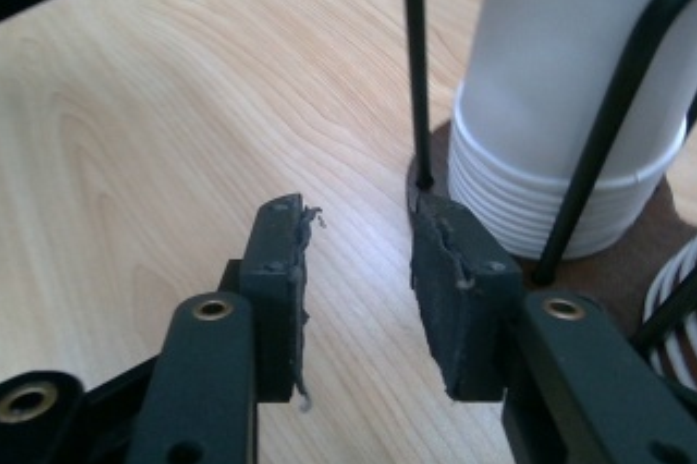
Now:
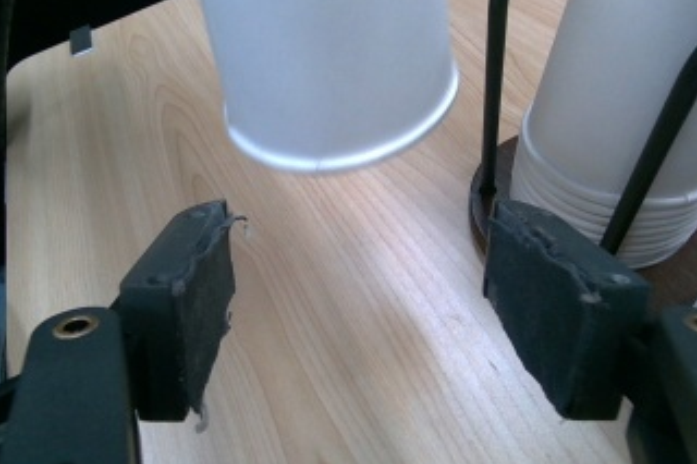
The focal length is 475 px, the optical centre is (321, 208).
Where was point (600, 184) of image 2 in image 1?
[543, 170]
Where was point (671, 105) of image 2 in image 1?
[620, 79]
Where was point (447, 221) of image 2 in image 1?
[385, 219]
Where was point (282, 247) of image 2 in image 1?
[205, 269]
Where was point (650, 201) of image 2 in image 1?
[600, 186]
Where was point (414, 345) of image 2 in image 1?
[361, 367]
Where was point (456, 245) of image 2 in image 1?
[396, 246]
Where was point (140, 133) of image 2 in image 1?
[34, 152]
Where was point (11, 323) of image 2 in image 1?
out of view
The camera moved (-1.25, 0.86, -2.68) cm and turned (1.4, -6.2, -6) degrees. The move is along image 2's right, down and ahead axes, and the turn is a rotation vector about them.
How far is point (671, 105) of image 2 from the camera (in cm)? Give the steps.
Match in image 1: (620, 79)
Lens distortion: small
Corrected for the turn = (620, 79) rotated by (-1.4, 6.2, 6) degrees = (708, 119)
Disparity in x = 708 - 671 = 37 px
Pixels from centre = 708 - 321 = 387 px
Depth = (focal length * move right - pixels from centre * move ahead) / disparity = (475 * (-1.25) - 387 * (-2.68)) / 37 = (-593.75 - (-1037.16)) / 37 = 443.41 / 37 = 12.0 cm
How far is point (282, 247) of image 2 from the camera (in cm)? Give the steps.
Match in image 1: (205, 269)
Lens distortion: small
Corrected for the turn = (205, 269) rotated by (-1.4, 6.2, 6) degrees = (252, 270)
Disparity in x = 252 - 282 = -30 px
Pixels from centre = 252 - 321 = -69 px
Depth = (focal length * move right - pixels from centre * move ahead) / disparity = (475 * (-1.25) - (-69) * (-2.68)) / (-30) = (-593.75 - 184.92) / (-30) = -778.67 / (-30) = 26.0 cm
